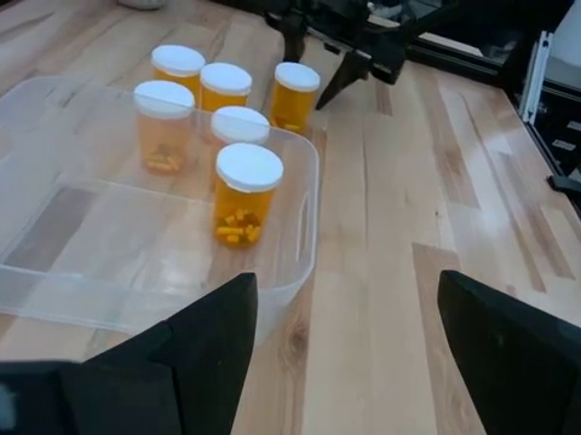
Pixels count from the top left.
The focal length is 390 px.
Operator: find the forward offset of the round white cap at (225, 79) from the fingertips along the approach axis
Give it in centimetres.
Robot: 26.7cm
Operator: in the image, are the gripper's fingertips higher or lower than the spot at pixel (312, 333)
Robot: Higher
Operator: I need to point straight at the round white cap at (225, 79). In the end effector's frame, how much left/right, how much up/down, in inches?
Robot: Left: 3.6in, then up: 2.2in
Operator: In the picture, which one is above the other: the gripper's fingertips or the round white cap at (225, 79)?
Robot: The round white cap at (225, 79)
